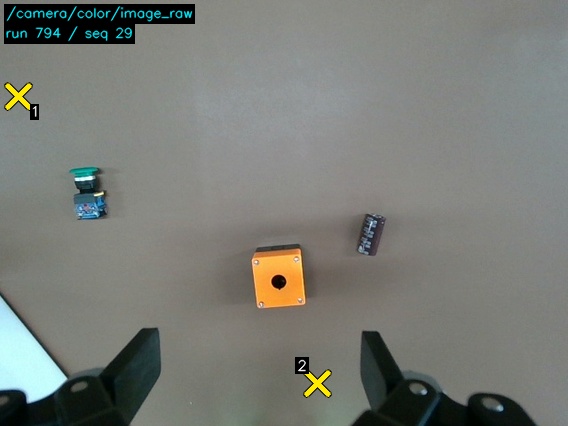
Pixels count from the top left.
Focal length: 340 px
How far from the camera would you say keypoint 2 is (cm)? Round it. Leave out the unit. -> 60
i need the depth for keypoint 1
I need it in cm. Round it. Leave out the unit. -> 52
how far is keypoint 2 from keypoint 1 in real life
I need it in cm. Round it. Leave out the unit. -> 68
